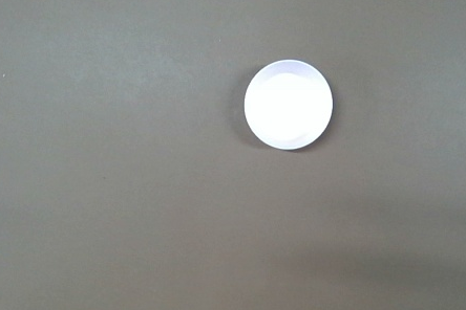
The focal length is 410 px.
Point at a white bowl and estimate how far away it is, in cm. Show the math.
Pixel: (289, 95)
Edges: (288, 60), (288, 149)
Apparent size = 149 - 60 = 89 px
Actual size ≈ 12.2 cm
Depth = focal length × actual size / apparent size = 410 × 12.2 / 89 = 56.2 cm
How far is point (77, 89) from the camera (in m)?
0.600
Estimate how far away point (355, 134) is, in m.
0.600
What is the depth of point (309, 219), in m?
0.626
